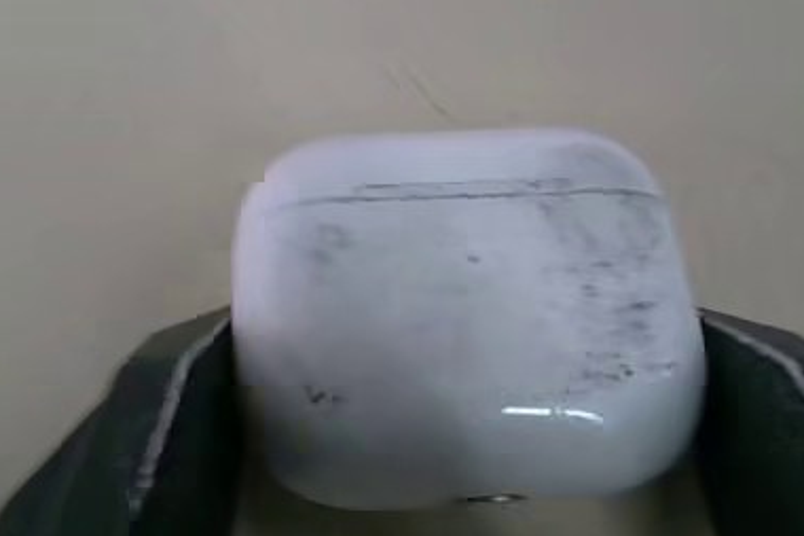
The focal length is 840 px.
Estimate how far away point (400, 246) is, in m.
0.086
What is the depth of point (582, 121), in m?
0.113
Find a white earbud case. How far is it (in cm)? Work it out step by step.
Position in the image: (468, 318)
Endpoints: (234, 333), (692, 301)
Apparent size = sqrt((692 - 234)**2 + (333 - 301)**2) = 459 px
True size ~ 4.7 cm
Depth = focal length * true size / apparent size = 840 * 4.7 / 459 = 8.6 cm
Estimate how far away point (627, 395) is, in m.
0.080
